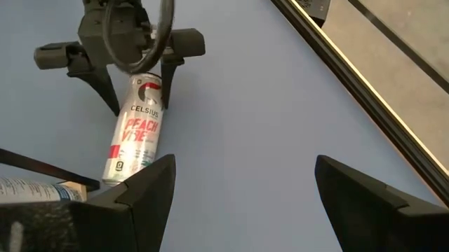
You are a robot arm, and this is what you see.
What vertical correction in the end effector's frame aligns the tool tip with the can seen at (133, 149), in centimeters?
Go 7.0 cm down.
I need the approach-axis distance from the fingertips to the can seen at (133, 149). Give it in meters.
Around 0.155 m forward.
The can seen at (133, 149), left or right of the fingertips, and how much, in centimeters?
Just about 12.7 cm to the left.
